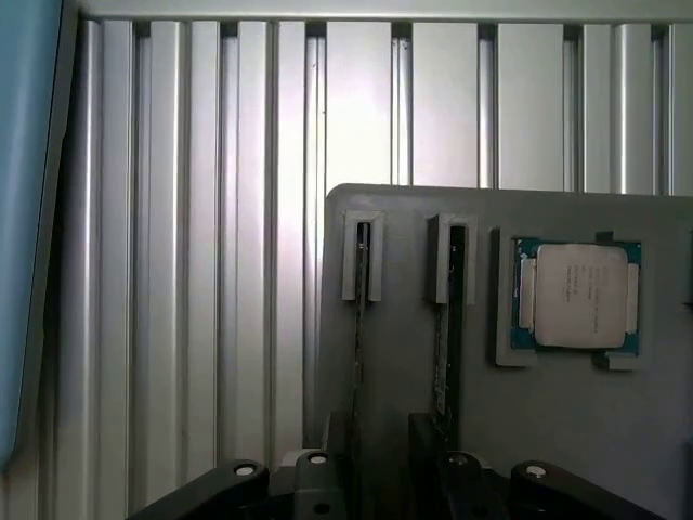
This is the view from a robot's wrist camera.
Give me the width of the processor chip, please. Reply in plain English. To grasp the processor chip, the gripper must open about 3.8 cm.
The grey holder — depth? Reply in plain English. Looking through the camera, the grey holder is about 18.5 cm away.
